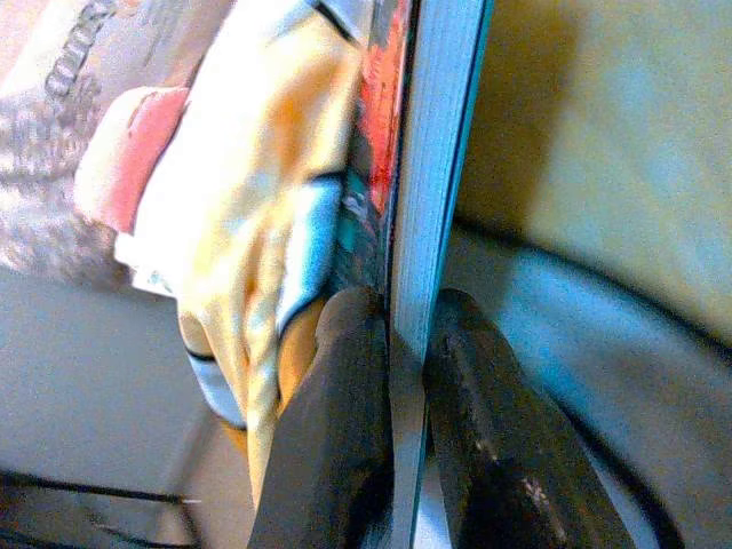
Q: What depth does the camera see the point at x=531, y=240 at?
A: 12.4 centimeters.
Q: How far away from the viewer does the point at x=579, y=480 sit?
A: 5.8 centimeters.
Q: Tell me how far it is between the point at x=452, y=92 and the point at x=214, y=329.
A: 19.2 centimeters.
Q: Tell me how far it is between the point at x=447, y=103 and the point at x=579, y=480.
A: 5.6 centimeters.
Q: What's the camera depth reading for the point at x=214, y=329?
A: 23.0 centimeters.
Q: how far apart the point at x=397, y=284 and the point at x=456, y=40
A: 4.0 centimeters.
